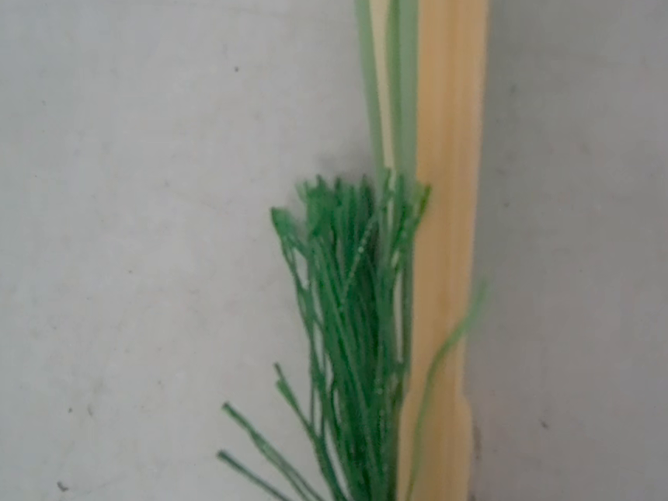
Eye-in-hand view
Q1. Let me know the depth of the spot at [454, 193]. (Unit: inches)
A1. 3.1 in or so.

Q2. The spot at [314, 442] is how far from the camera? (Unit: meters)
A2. That's 0.098 m.

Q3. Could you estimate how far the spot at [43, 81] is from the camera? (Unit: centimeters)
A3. The depth is 12.2 cm.

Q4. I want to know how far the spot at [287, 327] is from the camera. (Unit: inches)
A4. The spot at [287, 327] sits about 4.0 in away.

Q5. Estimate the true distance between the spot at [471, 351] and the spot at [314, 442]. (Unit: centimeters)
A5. I'd say 3.4 cm.

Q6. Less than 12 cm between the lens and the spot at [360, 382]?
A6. yes

